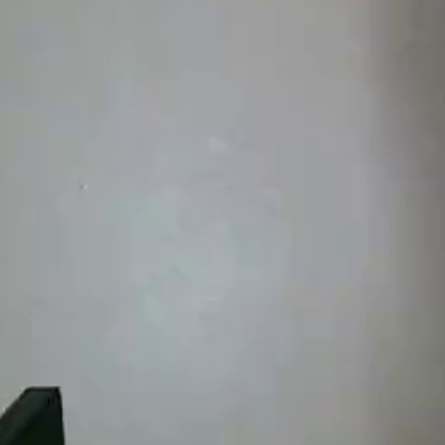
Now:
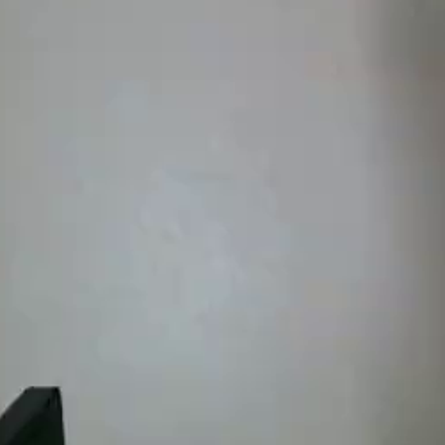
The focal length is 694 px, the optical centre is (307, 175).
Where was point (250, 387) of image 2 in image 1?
[248, 387]
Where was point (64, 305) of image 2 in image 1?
[63, 305]
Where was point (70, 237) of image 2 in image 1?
[69, 237]
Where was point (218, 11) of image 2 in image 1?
[216, 11]
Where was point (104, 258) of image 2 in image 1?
[102, 259]
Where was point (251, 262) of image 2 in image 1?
[250, 262]
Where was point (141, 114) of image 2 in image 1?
[140, 115]
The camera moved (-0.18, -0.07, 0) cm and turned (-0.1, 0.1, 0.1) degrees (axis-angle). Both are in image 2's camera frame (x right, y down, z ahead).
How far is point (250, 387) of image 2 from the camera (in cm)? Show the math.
Same point in image 1: (248, 387)
Lens distortion: small
Without the rotation = (248, 387) rotated by (0.1, -0.1, -0.1) degrees = (247, 386)
Parallax in x = 247 - 250 = -3 px, too small to triangulate
Depth ≈ 59.9 cm
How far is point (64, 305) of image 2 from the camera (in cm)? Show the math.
Same point in image 1: (63, 305)
Lens distortion: small
Without the rotation = (63, 305) rotated by (0.1, -0.1, -0.1) degrees = (62, 304)
Parallax in x = 62 - 64 = -2 px, too small to triangulate
Depth ≈ 59.3 cm
